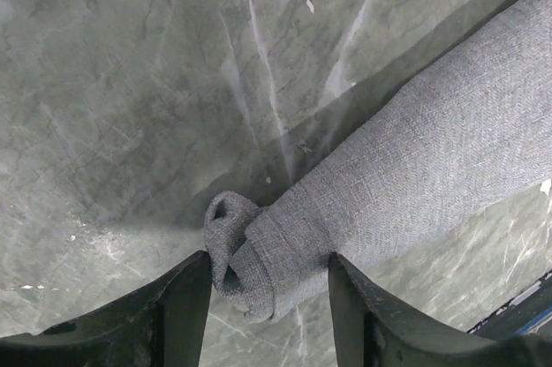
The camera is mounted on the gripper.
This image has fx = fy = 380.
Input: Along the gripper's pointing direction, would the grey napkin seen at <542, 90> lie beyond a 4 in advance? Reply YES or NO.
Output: NO.
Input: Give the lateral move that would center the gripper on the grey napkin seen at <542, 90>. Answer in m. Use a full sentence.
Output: Laterally, the grey napkin seen at <542, 90> lies away from the gripper tips by 0.107 m to the right.
